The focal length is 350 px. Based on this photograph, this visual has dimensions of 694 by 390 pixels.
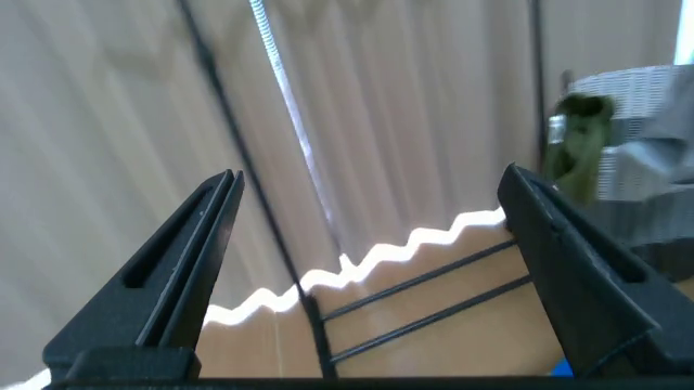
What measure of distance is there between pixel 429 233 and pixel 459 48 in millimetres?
612

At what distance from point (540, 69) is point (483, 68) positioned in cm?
20.3

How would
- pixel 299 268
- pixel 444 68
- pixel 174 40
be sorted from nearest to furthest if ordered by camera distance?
pixel 174 40
pixel 444 68
pixel 299 268

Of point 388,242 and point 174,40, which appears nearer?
point 174,40

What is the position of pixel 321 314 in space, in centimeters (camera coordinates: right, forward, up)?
(-6.2, 111.5, -38.7)

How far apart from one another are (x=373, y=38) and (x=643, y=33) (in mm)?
941

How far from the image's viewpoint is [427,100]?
1.055 metres

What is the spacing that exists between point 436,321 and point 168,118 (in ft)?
2.967

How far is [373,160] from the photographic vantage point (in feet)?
3.613

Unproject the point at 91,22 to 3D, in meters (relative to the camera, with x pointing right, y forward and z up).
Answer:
(-0.570, 0.819, 0.385)

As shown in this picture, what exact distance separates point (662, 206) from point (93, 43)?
1311mm

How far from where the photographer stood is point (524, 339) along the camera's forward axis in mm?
854

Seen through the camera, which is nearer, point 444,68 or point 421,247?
point 444,68

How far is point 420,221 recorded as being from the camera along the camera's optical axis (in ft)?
4.108

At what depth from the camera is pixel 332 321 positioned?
3.553 ft

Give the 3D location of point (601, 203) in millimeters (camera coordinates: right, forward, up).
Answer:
(569, 774, -28)

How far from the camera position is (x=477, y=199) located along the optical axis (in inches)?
49.73

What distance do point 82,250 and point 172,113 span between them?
0.499 meters

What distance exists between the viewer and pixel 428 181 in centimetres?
117.4

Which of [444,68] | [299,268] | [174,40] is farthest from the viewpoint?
[299,268]

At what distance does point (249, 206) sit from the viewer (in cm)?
107.6

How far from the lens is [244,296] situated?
4.021ft
